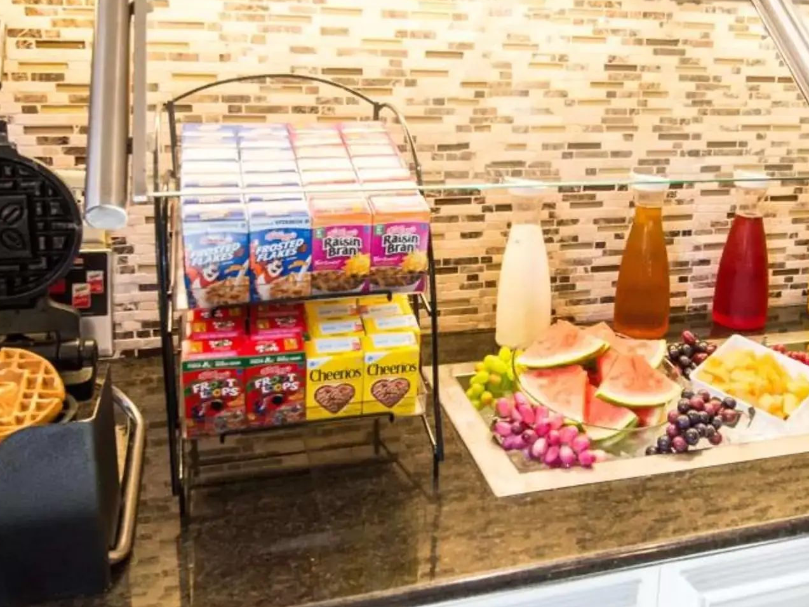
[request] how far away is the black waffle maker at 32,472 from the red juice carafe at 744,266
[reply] About 1.14 meters
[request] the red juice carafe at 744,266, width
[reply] About 0.08 meters
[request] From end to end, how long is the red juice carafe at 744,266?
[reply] About 0.25 meters
